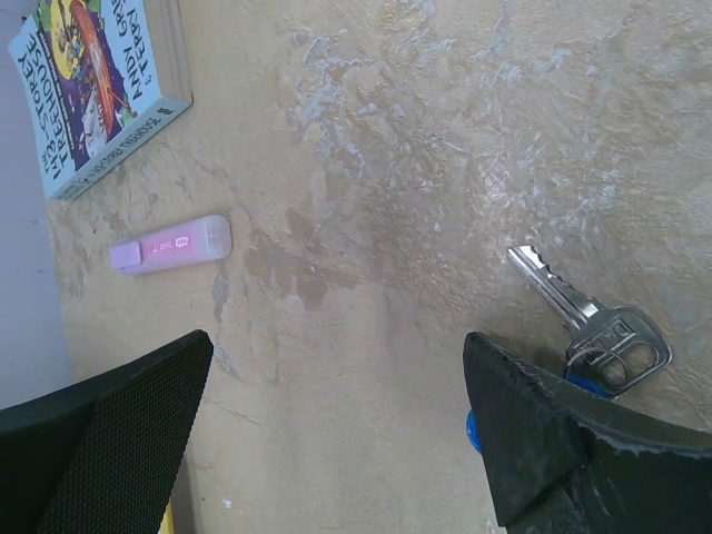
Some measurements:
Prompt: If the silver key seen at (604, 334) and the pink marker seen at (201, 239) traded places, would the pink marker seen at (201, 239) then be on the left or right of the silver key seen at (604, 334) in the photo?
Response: right

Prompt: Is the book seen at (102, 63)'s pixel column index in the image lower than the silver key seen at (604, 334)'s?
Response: yes

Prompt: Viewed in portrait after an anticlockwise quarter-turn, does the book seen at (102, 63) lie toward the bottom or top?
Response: bottom

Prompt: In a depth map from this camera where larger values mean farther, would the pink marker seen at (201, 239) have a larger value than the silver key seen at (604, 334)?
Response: yes

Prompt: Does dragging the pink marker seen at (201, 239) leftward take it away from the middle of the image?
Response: yes

